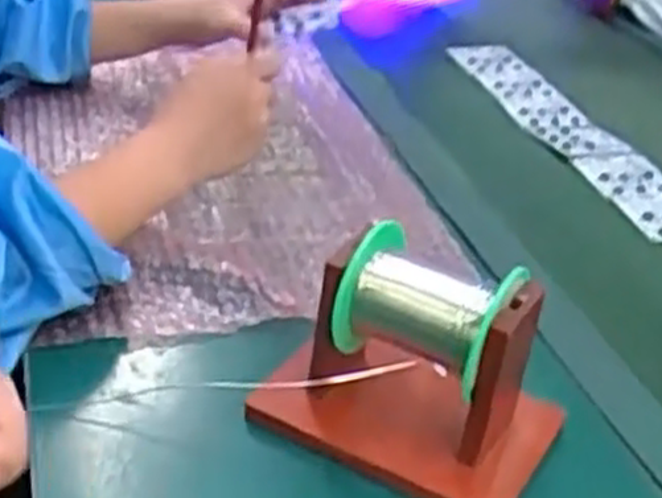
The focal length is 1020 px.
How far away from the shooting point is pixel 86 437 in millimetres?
487

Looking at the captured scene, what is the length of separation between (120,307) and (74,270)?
45 millimetres

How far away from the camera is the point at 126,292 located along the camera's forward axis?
1.931 feet

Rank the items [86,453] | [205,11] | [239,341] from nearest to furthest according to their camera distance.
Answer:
[86,453] → [239,341] → [205,11]

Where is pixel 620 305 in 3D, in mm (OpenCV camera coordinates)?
(184, 36, 660)

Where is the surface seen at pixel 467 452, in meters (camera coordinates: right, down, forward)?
(0.065, 0.098, 0.490)

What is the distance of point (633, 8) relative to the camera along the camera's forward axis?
1375 millimetres

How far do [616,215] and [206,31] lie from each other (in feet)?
1.180

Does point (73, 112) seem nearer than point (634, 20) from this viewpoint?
Yes

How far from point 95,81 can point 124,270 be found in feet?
1.245

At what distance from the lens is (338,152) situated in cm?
79.4

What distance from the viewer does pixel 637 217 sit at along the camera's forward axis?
0.804m

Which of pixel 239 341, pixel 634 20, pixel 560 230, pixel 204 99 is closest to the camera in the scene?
pixel 239 341

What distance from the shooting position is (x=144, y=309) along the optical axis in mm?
584

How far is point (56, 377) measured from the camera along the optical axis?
0.529 meters

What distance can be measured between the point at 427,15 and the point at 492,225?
1.900 ft

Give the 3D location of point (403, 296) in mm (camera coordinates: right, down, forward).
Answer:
(34, 22, 477)

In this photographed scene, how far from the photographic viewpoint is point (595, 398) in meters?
0.548

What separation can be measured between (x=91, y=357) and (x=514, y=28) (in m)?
0.759

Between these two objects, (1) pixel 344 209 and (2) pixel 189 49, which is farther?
(2) pixel 189 49

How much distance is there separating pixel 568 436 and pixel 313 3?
460 mm

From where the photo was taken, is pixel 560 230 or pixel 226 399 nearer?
pixel 226 399

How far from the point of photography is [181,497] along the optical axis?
0.457 m
